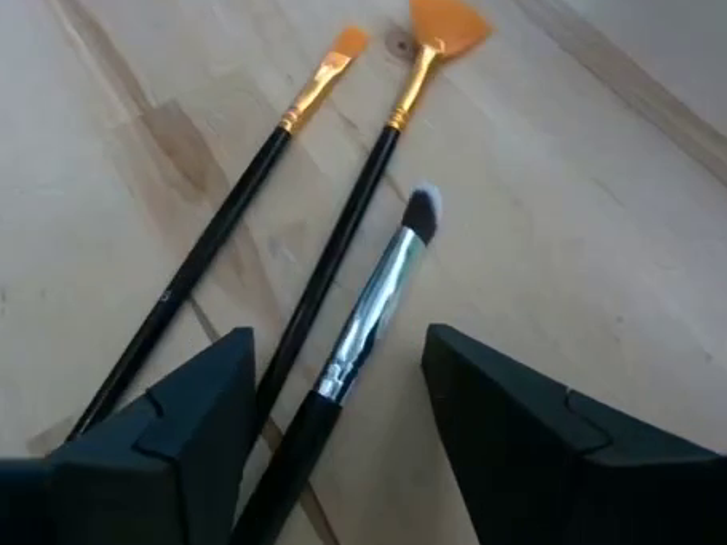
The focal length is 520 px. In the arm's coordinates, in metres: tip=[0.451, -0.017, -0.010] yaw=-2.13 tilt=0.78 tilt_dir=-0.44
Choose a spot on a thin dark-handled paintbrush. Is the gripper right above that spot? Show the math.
Thin dark-handled paintbrush: pixel (451, 27)
Spot straight below the gripper: (353, 354)
Gap right in the picture ≈ 0.030 m
Gap up in the picture ≈ 0.093 m
Picture right, in the arm's axes = (cos(yaw), sin(yaw)) = (cos(-2.13), sin(-2.13)) = (-0.531, -0.848)
Picture up, in the arm's axes = (-sin(yaw), cos(yaw)) = (0.848, -0.531)
Move = gap right * picture right + gap up * picture up = 0.030 * (-0.531, -0.848) + 0.093 * (0.848, -0.531) = (0.063, -0.075) m
Target = tip + move = (0.451, -0.017) + (0.063, -0.075) = (0.514, -0.092) m
Length of the move = sqrt(0.063^2 + (-0.075)^2) = 0.098 m
Lined up (within 0.02 m)? 0.098 >= 0.02, so no
